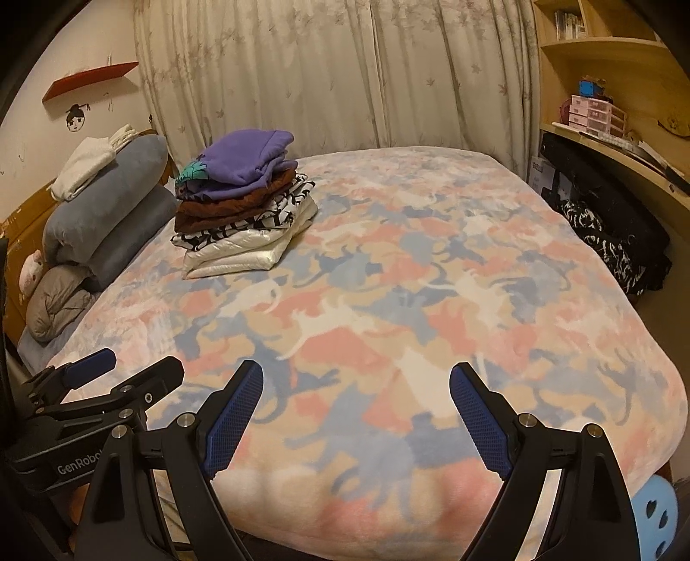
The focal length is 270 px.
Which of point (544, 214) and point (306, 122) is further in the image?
point (306, 122)

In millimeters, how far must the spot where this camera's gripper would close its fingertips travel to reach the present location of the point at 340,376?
298

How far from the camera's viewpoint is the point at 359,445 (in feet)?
1.026

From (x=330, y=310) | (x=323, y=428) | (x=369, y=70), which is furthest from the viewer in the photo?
(x=369, y=70)

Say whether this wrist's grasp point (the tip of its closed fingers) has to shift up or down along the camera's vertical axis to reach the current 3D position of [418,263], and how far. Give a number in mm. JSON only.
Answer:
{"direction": "up", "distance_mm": 96}

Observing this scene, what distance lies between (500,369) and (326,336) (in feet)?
1.021

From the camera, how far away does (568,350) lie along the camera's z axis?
35.7cm

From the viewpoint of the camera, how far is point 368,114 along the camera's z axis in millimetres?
1485

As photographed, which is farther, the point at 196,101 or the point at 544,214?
the point at 196,101

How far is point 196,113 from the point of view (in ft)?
4.801

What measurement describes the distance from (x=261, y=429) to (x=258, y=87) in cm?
198.8

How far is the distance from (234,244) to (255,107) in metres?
1.470

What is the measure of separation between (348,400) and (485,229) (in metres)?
0.615

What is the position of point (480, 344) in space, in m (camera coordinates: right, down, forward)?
(0.227, 0.098, 0.418)

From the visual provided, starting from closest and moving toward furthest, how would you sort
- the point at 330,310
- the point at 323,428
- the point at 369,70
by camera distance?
the point at 323,428, the point at 330,310, the point at 369,70

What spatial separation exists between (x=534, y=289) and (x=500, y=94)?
1.483 m

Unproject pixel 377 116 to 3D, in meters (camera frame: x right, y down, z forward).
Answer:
(0.175, -1.131, 1.480)

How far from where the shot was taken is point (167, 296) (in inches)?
25.51

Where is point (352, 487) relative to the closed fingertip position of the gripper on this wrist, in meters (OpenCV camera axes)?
(0.001, 0.215, 0.137)

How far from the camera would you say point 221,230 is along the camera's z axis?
0.661m

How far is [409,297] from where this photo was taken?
53.1 centimetres

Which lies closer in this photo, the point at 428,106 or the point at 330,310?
the point at 330,310

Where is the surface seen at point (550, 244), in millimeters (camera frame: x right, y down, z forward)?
(572, -126, 594)

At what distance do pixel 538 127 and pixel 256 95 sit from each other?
1883 millimetres

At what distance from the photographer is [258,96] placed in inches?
56.18

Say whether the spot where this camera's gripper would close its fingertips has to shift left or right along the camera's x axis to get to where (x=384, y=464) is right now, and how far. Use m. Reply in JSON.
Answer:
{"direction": "right", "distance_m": 0.042}

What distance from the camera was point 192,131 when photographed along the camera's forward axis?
156.1cm
